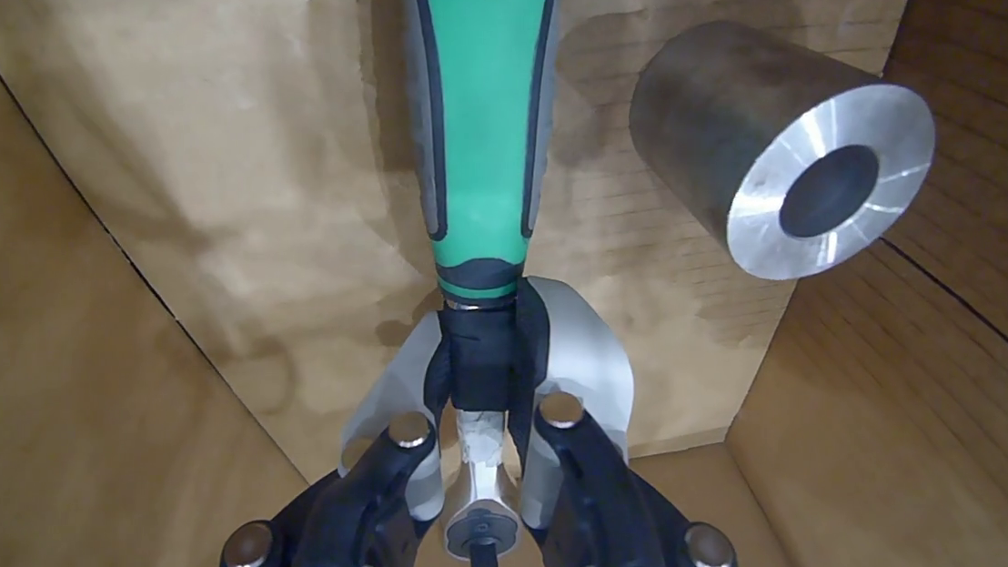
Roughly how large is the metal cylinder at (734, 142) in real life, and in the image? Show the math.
Physical span ≈ 6.3 cm
Opposite edges: (633, 101), (903, 211)
Span in pixels = √((903 − 633)² + (211 − 101)²) = 292 px
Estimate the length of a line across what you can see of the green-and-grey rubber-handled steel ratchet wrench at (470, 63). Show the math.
Physical span ≈ 2.7 cm
Opposite edges: (408, 63), (554, 63)
Span in pixels = 554 − 408 = 146 px
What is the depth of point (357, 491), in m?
0.073
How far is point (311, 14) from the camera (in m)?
0.094
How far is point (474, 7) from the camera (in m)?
0.070
